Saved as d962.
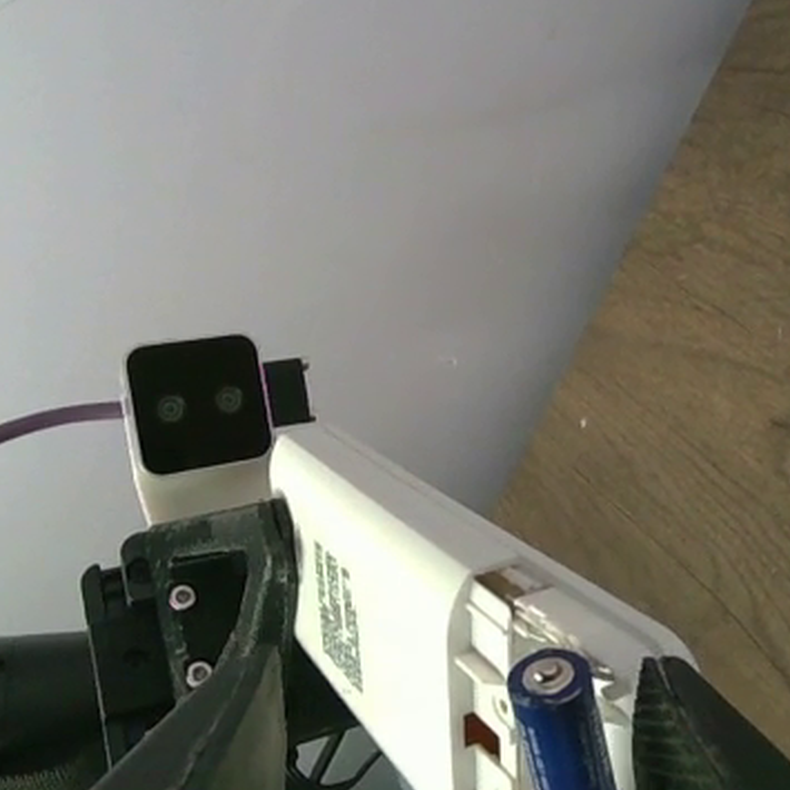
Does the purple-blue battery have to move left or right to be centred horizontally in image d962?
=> left
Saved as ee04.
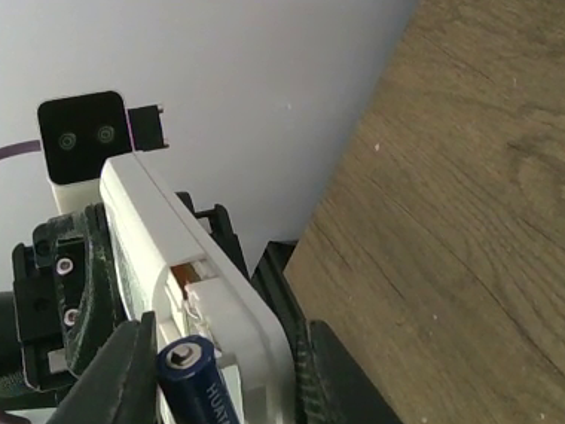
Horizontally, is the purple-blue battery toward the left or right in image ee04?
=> left
